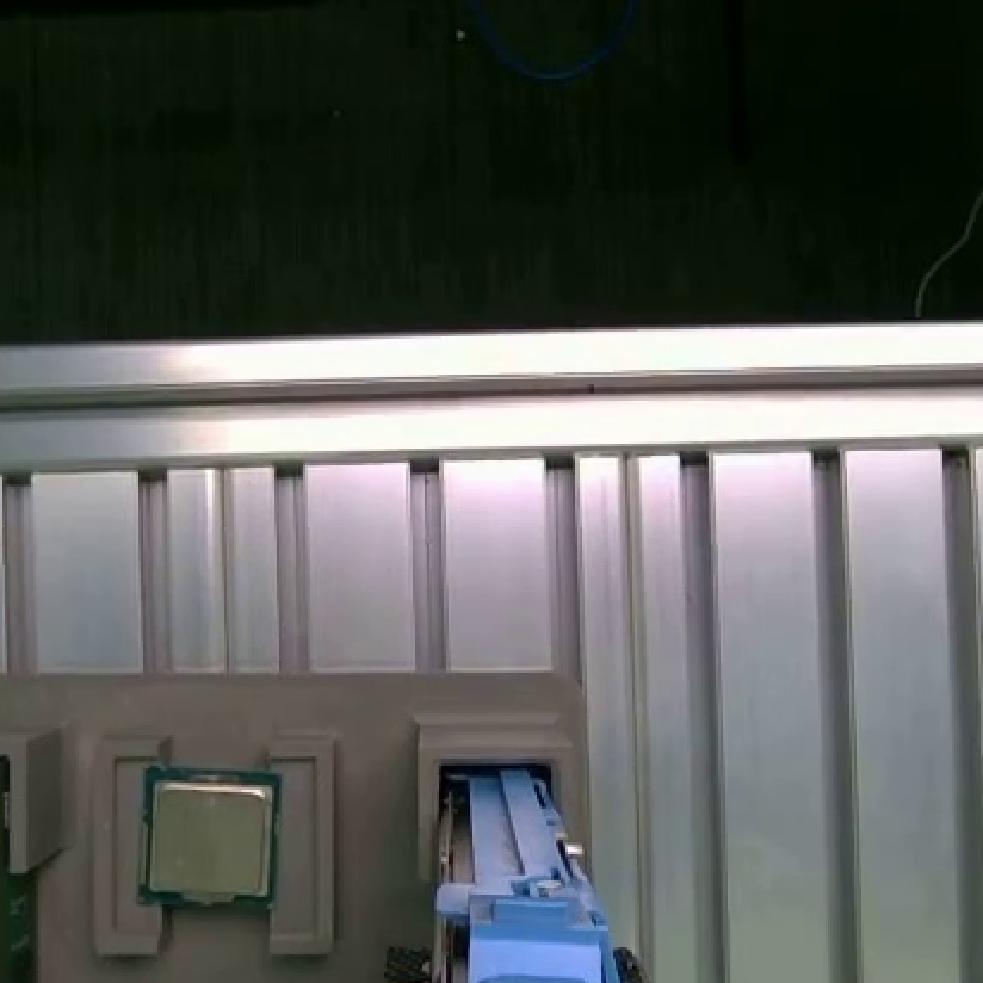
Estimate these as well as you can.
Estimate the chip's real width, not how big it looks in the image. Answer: About 3.7 cm.
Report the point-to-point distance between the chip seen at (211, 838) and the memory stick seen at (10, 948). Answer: About 6.1 cm.
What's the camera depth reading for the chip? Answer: About 25.3 cm.
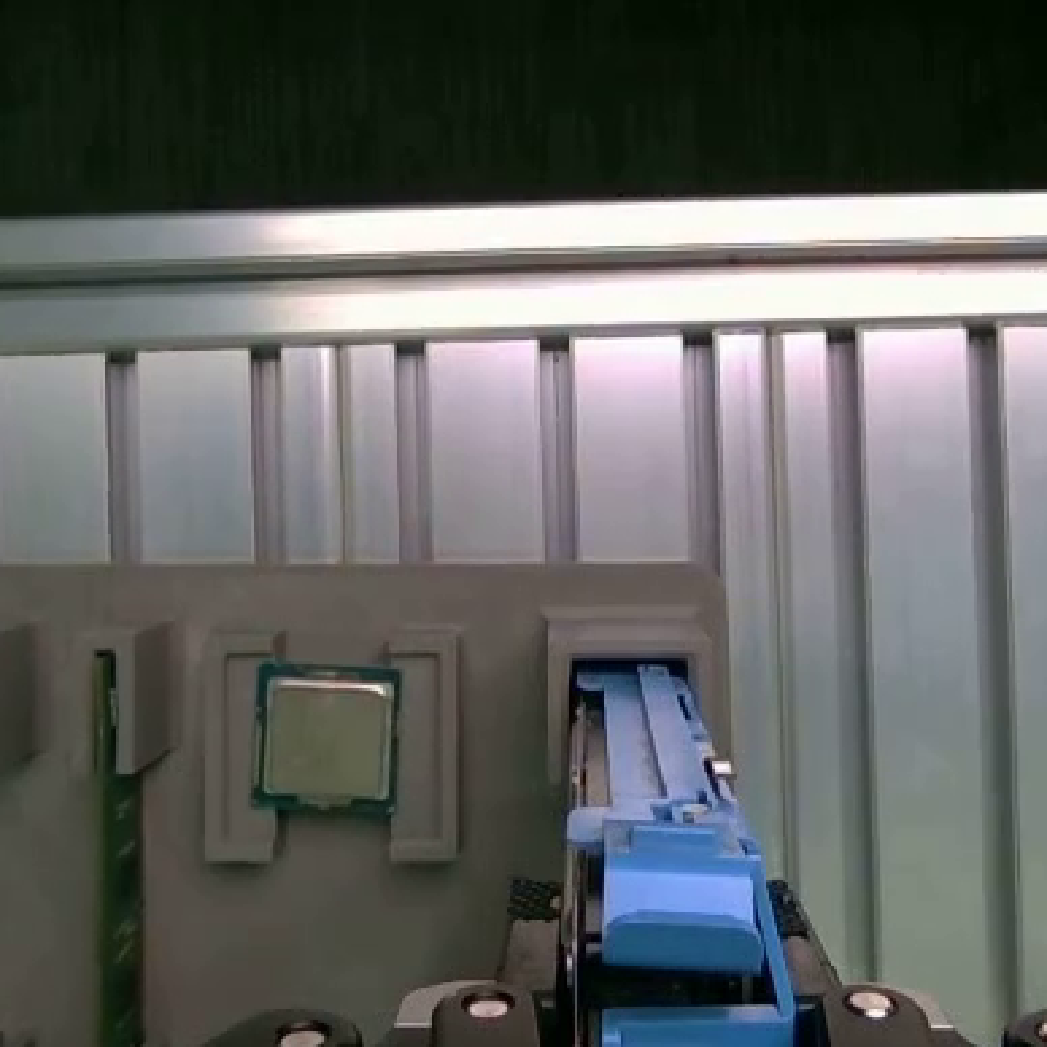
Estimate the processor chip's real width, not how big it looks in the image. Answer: About 3.6 cm.
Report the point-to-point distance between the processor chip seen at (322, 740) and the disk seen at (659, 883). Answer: About 16.5 cm.
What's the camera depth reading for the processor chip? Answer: About 27.1 cm.
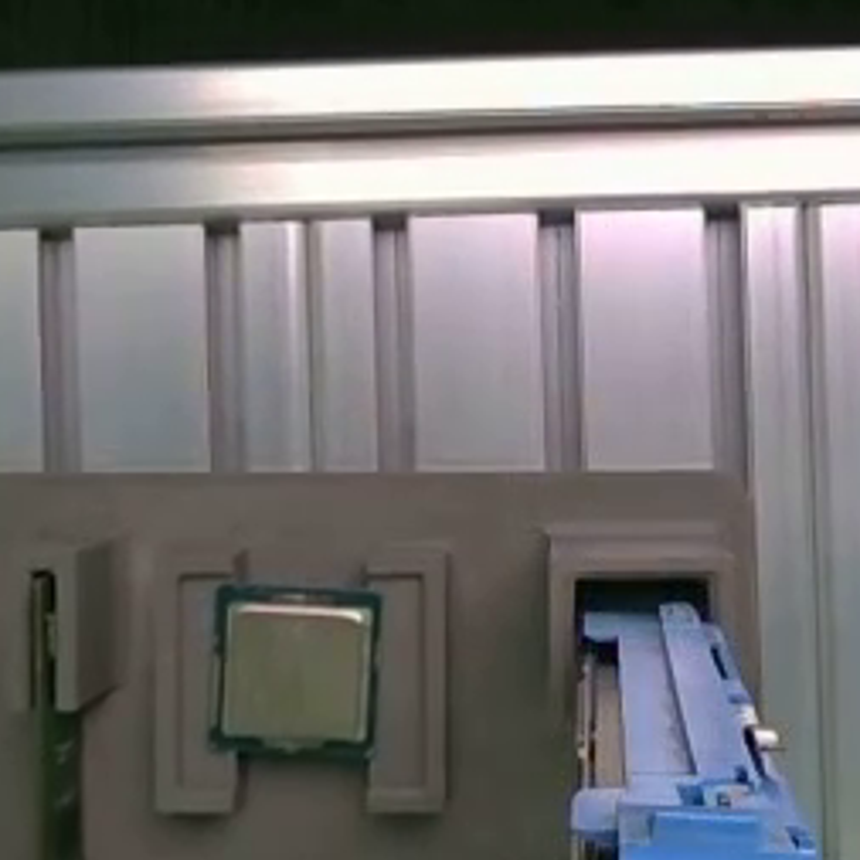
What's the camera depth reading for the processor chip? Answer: About 29.7 cm.
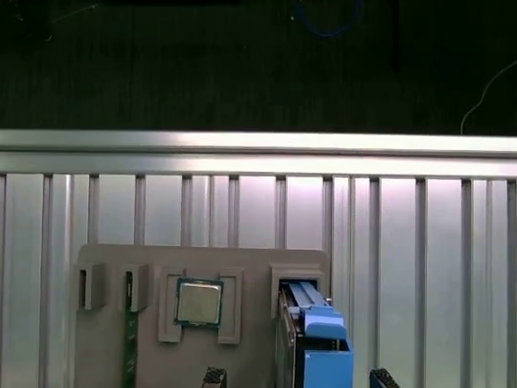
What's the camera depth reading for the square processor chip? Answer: About 28.6 cm.
